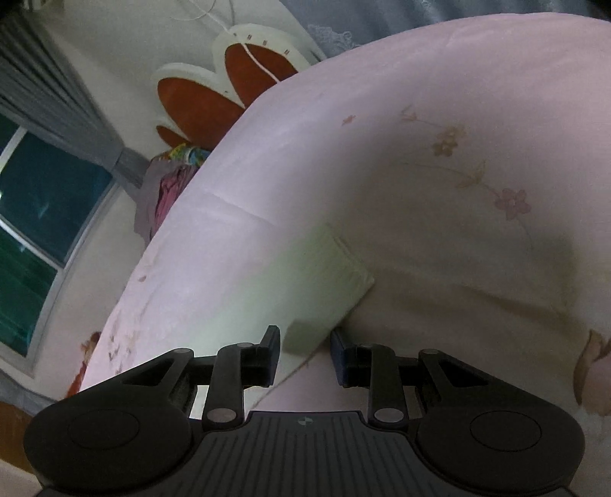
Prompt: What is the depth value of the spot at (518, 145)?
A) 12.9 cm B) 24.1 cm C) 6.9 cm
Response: A) 12.9 cm

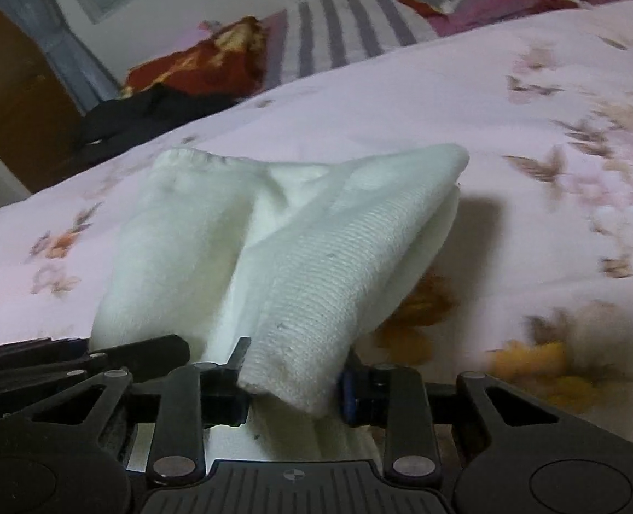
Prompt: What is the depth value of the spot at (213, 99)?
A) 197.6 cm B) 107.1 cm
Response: B) 107.1 cm

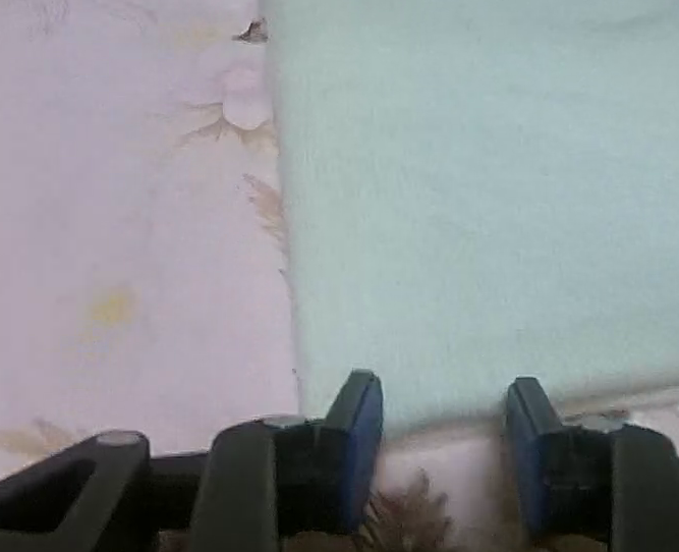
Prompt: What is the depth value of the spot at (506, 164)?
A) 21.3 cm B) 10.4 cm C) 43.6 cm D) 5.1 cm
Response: A) 21.3 cm

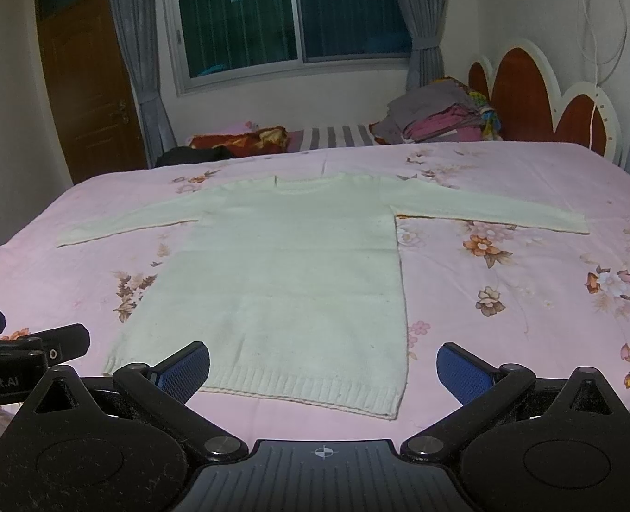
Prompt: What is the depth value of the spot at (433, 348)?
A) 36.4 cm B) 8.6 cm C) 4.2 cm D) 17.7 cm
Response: A) 36.4 cm

